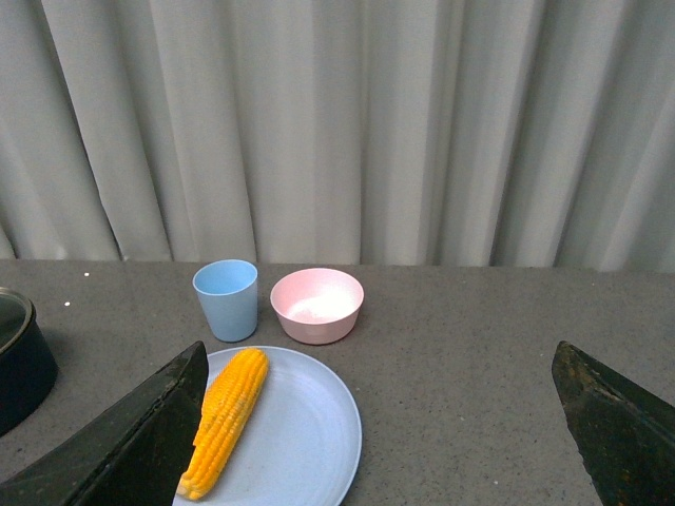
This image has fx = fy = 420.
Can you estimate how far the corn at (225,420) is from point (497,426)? Approx. 265 millimeters.
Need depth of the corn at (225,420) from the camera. Approx. 375 millimeters.
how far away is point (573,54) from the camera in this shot Approx. 534 millimeters.
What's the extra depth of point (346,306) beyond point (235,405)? Approx. 179 millimeters.
